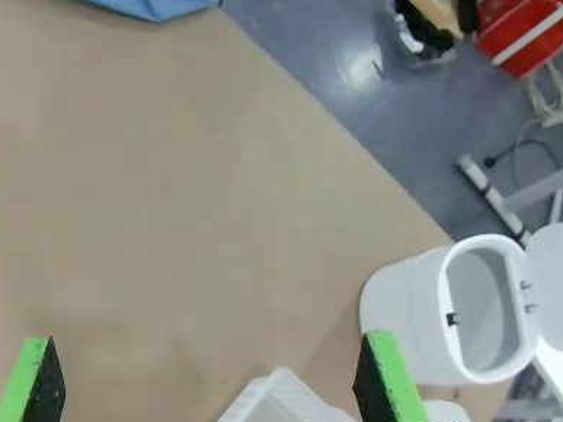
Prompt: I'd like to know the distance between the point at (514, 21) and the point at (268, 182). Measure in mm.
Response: It comes to 1862 mm.

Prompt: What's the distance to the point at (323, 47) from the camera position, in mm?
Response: It's 1776 mm away.

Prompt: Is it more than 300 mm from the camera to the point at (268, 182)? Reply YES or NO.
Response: YES

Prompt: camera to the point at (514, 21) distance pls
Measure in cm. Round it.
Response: That's 195 cm.

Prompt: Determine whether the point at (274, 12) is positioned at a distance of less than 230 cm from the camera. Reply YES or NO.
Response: YES

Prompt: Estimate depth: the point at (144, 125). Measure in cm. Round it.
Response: Depth: 52 cm.

